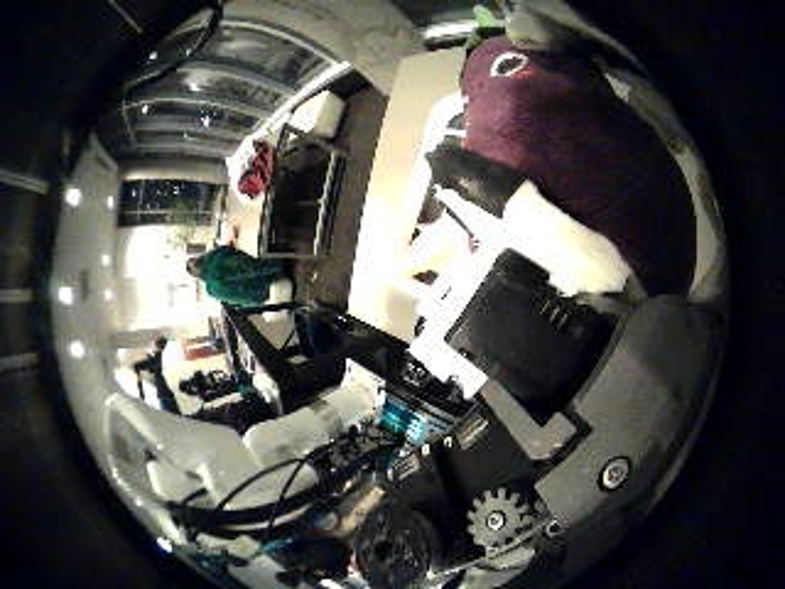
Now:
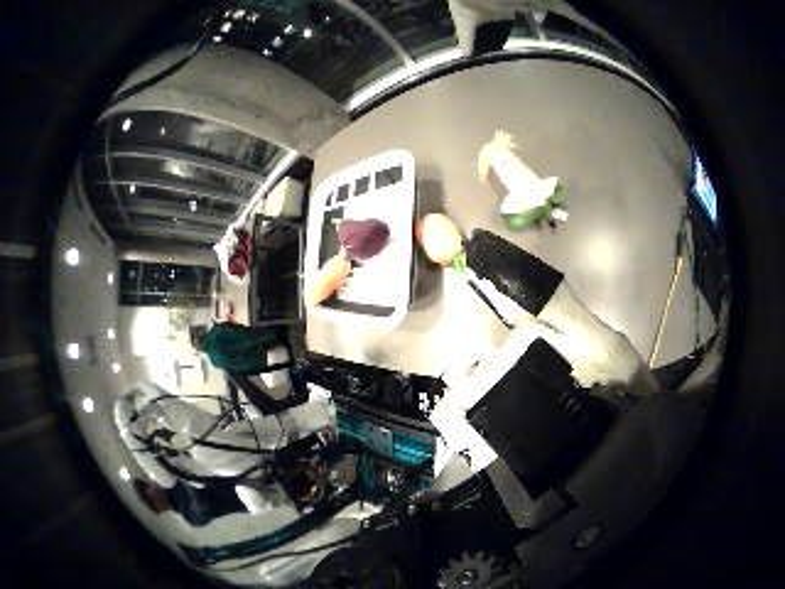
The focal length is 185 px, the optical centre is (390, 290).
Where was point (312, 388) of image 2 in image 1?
[352, 367]
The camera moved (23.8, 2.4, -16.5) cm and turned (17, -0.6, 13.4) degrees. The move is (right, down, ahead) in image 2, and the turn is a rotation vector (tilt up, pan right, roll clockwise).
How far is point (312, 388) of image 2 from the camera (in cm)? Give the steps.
In image 1: (352, 367)
Lens distortion: too large to triangulate
Estimated depth ≈ 56.1 cm
